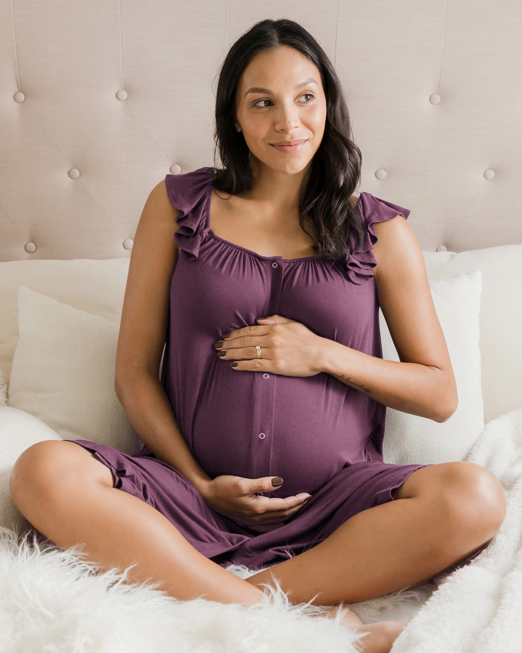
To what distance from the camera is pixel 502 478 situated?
119cm

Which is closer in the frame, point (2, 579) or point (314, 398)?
point (2, 579)

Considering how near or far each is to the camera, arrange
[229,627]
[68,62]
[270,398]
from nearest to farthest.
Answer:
[229,627], [270,398], [68,62]

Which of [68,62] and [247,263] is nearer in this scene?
[247,263]

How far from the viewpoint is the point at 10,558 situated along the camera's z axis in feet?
2.79

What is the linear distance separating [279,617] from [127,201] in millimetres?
1397

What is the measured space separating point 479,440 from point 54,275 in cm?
120

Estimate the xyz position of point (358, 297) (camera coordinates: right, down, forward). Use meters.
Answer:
(0.21, -0.06, 1.25)

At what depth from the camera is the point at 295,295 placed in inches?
47.6

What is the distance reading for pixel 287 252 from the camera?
128 centimetres

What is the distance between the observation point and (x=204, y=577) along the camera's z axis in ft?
3.04

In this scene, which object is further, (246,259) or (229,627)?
(246,259)

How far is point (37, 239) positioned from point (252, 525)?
1.24 meters

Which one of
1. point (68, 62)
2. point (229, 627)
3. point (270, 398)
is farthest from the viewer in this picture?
point (68, 62)

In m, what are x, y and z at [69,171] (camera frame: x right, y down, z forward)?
(-0.62, -0.51, 1.85)

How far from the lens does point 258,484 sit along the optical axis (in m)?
1.13

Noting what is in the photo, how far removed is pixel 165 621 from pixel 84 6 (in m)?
1.76

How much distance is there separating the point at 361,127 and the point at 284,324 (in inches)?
37.0

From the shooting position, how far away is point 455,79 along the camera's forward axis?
5.87 ft

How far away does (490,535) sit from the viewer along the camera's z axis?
38.9 inches

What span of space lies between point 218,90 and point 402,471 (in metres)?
0.95

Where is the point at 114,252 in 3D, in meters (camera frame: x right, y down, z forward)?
(-0.49, -0.25, 1.89)

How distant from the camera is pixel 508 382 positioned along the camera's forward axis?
1.49m
